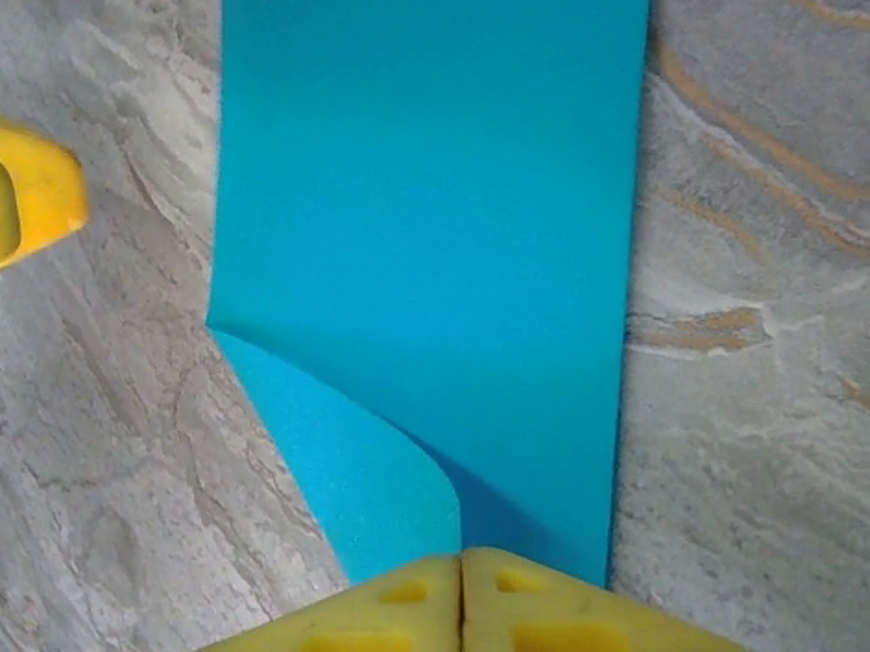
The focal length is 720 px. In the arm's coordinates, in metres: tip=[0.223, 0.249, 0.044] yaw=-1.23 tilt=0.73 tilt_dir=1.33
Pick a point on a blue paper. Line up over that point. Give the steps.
Blue paper: pixel (435, 30)
Where the gripper would land: (566, 522)
Gap right in the picture: about -0.022 m
Gap up in the picture: about 0.081 m
Picture right, in the arm's axes = (cos(yaw), sin(yaw)) = (cos(-1.23), sin(-1.23)) = (0.334, -0.942)
Picture up, in the arm's axes = (-sin(yaw), cos(yaw)) = (0.942, 0.334)
Move = gap right * picture right + gap up * picture up = -0.022 * (0.334, -0.942) + 0.081 * (0.942, 0.334) = (0.069, 0.048) m
Target = tip + move = (0.223, 0.249) + (0.069, 0.048) = (0.292, 0.297) m
Distance to move = sqrt(0.069^2 + 0.048^2) = 0.084 m
Lined up to begin with (within 0.02 m)? 0.084 >= 0.02, so no
